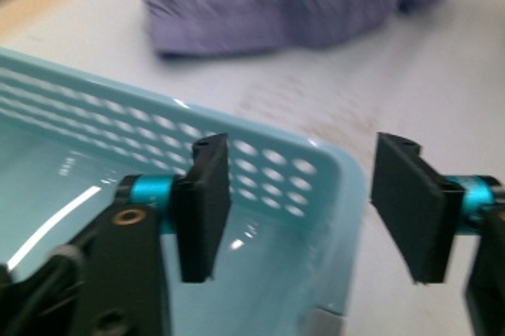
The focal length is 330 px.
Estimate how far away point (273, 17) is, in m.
0.290
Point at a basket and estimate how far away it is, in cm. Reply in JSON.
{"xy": [62, 129], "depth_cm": 22.7}
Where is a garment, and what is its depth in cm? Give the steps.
Position in the image: (218, 15)
Opposite edges: (149, 15), (388, 15)
Span in the image = 388 - 149 = 239 px
Real span ≈ 21.9 cm
Depth = focal length · real span / span in the image = 330 · 21.9 / 239 = 30.2 cm
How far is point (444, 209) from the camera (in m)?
0.075
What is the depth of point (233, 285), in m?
0.191
